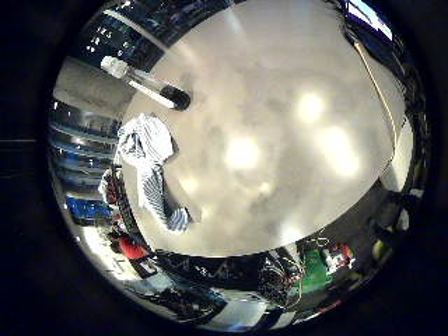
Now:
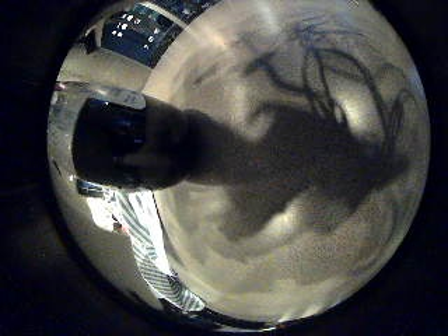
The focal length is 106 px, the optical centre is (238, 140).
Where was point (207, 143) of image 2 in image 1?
[191, 96]
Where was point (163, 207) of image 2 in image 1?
[174, 126]
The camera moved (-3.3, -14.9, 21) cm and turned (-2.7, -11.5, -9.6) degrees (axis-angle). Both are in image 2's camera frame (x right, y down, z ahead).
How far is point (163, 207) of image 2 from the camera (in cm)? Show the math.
Same point in image 1: (174, 126)
Lens distortion: too large to triangulate
Depth ~ 8.3 cm
